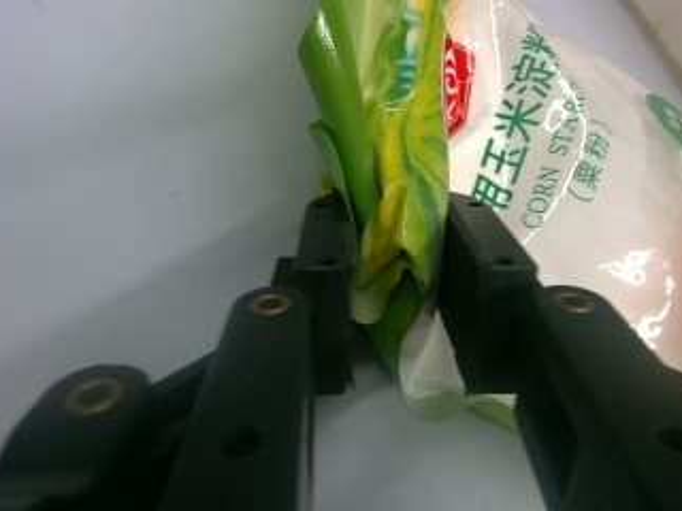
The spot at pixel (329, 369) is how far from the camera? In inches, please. approximately 3.1 inches
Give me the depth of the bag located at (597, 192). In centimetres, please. approximately 10.2 centimetres
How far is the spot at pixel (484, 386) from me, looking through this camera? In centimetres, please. approximately 7.8 centimetres
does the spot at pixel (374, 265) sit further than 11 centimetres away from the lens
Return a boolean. false
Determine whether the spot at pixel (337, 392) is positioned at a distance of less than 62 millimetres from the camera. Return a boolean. false
